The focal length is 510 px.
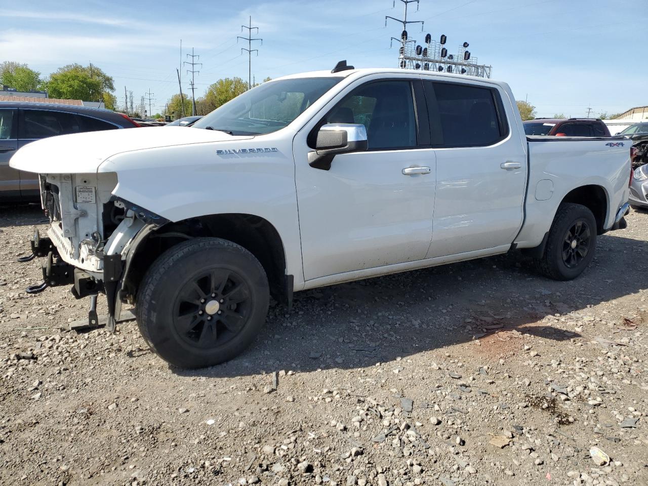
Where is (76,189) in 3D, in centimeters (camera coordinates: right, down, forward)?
(-150, -33, 311)

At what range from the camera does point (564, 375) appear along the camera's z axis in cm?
346

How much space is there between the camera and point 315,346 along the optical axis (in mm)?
3771

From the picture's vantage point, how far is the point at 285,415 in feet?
9.48

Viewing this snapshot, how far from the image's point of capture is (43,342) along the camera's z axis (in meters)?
3.63

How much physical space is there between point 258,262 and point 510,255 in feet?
13.3

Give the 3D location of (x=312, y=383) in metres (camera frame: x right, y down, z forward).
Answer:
(-0.08, 0.89, 3.26)

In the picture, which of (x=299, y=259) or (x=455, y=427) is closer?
(x=455, y=427)

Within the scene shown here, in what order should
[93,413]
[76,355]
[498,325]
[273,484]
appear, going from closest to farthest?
[273,484] → [93,413] → [76,355] → [498,325]

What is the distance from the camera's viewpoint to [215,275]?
3.21 metres

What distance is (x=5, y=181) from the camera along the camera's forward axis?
7.45 meters

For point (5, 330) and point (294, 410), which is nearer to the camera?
point (294, 410)

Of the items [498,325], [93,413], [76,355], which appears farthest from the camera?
[498,325]

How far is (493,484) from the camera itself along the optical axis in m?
2.41

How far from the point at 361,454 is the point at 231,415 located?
0.77 metres

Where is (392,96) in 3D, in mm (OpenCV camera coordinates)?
(535, -1147, 4027)

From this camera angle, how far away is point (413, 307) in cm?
460

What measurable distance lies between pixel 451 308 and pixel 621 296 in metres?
1.87

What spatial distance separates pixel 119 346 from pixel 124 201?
4.22 ft

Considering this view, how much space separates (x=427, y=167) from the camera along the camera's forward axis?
13.1 ft

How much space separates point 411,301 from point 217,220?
206 centimetres

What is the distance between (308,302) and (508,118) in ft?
8.13

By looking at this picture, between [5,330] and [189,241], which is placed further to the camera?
[5,330]
